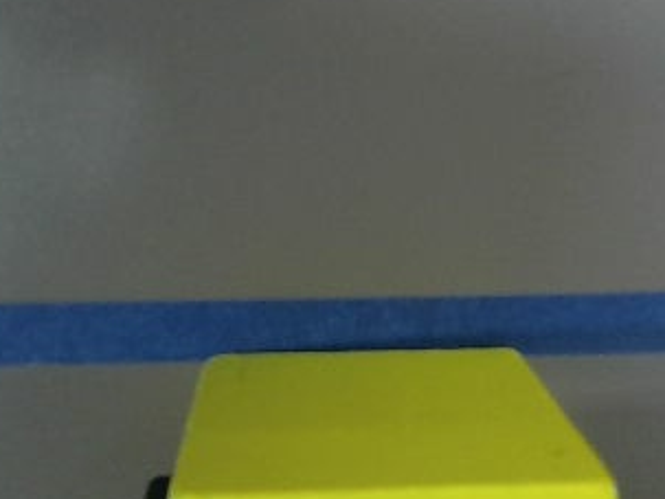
Find the depth of the point at 602,475.
A) 0.120 metres
B) 0.326 metres
C) 0.198 metres
-> A) 0.120 metres
What distance is there between the point at 110,111 and the point at 271,117?
A) 0.050 metres
B) 0.099 metres
C) 0.026 metres
-> C) 0.026 metres
How far apart are the point at 124,372 and the point at 286,137 in real space, point to point?
A) 0.048 metres
B) 0.097 metres
-> A) 0.048 metres
